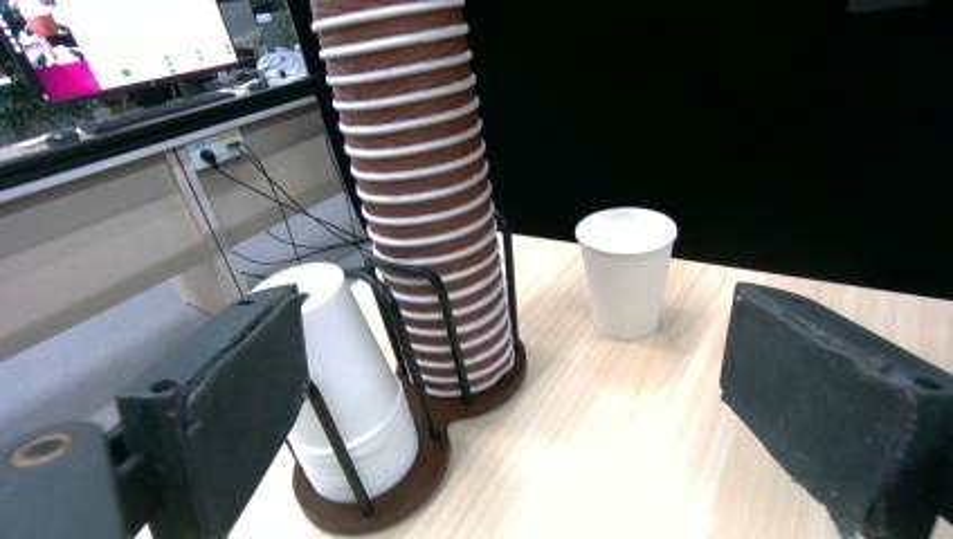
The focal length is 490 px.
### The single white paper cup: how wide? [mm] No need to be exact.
61 millimetres.

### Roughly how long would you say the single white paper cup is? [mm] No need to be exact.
107 millimetres.

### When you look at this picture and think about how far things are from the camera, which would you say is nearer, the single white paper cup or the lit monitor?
The single white paper cup.

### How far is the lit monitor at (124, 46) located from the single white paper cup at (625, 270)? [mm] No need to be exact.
1824 millimetres.

